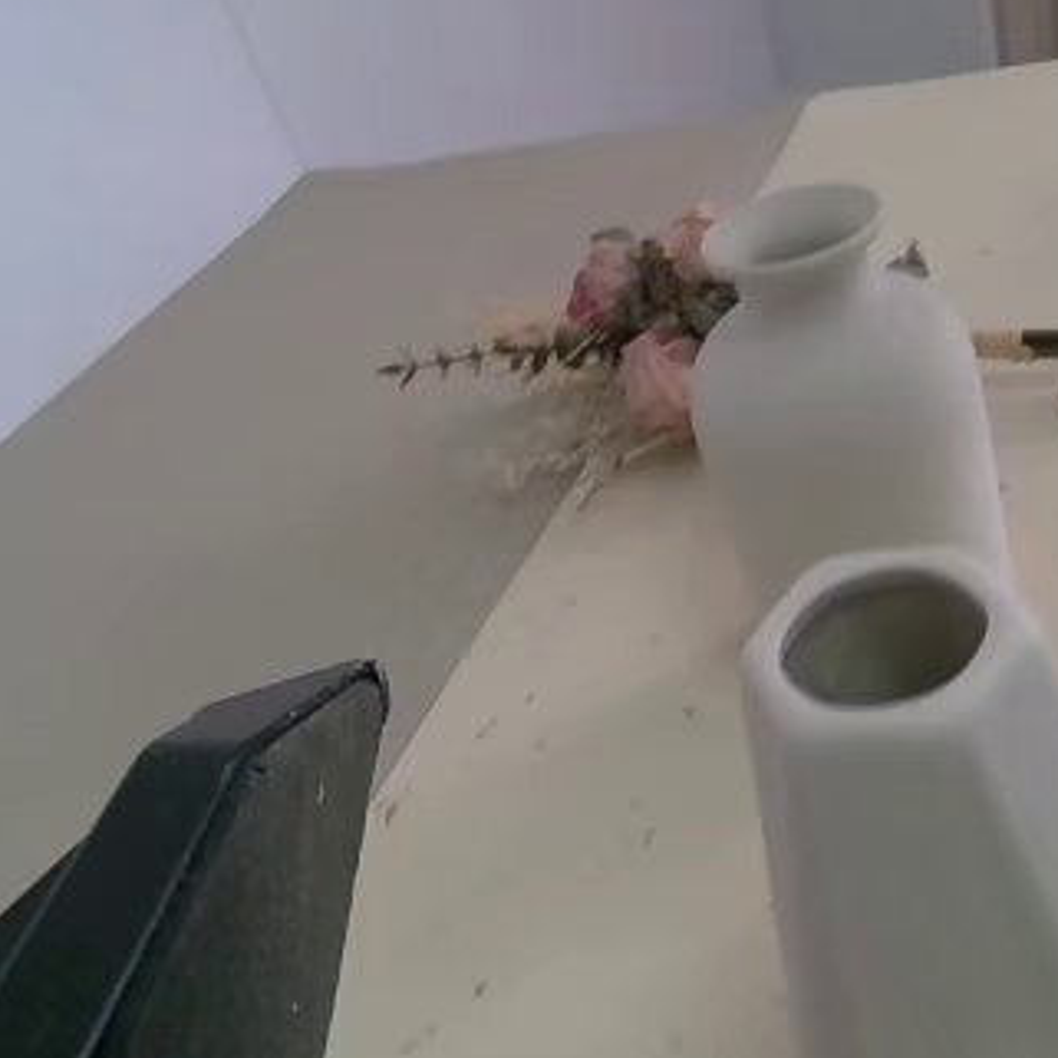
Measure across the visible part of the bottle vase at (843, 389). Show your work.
True size ≈ 7.3 cm
Edges: (694, 409), (979, 371)
Size in the image = √((979 − 694)² + (409 − 371)²) = 288 px
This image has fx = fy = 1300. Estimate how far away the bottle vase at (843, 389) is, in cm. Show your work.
Depth = focal length × true size / size in the image = 1300 × 7.3 / 288 = 33.0 cm
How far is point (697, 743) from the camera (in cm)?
39.3
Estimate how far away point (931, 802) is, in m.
0.176
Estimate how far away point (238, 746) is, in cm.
8.0
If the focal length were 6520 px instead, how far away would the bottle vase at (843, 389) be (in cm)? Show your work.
Depth = focal length × true size / size in the image = 6520 × 7.3 / 288 = 165.3 cm
